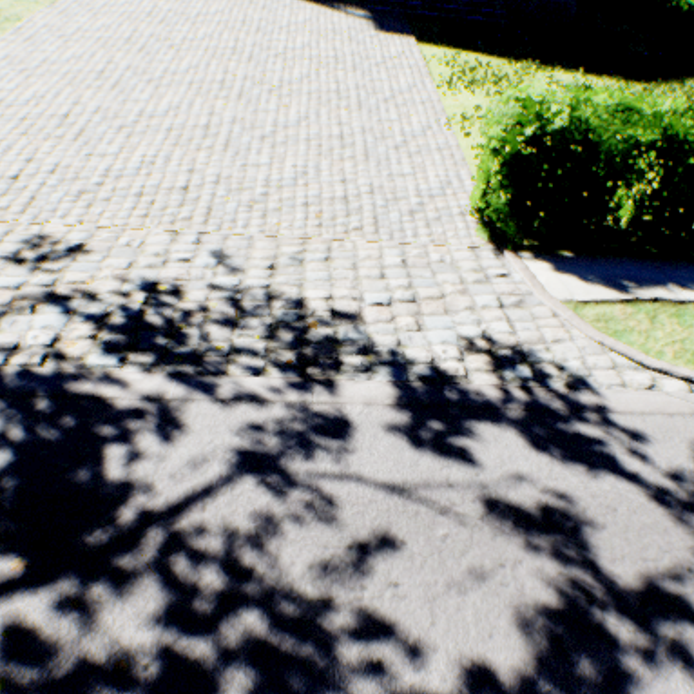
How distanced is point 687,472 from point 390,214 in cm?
574

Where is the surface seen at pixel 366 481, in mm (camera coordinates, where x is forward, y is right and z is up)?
(4840, 177, -1144)

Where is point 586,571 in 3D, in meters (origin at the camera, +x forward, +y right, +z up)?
(4.25, 1.83, -1.72)

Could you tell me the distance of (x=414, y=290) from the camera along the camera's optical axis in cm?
742

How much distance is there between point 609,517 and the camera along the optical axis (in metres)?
4.69

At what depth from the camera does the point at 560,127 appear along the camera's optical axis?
7700mm

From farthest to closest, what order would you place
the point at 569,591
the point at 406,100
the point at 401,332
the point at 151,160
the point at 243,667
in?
the point at 406,100 → the point at 151,160 → the point at 401,332 → the point at 569,591 → the point at 243,667

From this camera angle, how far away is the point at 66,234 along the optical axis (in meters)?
8.05

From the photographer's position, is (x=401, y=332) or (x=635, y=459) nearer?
(x=635, y=459)

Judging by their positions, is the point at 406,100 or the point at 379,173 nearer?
the point at 379,173

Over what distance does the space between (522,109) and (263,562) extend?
20.9 feet

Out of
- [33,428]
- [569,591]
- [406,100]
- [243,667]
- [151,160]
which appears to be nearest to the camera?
[243,667]

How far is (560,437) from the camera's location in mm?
5434

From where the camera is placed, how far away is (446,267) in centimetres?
806

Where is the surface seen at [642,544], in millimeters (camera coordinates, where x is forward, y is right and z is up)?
(4486, 2385, -1596)

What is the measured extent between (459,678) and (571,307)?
198 inches

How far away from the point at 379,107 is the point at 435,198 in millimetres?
4042

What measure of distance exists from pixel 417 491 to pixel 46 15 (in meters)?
16.7

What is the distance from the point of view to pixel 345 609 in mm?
3896

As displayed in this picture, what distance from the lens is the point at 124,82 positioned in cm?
1259

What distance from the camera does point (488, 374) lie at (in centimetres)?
614

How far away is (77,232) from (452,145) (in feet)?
23.2

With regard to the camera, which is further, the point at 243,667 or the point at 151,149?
the point at 151,149
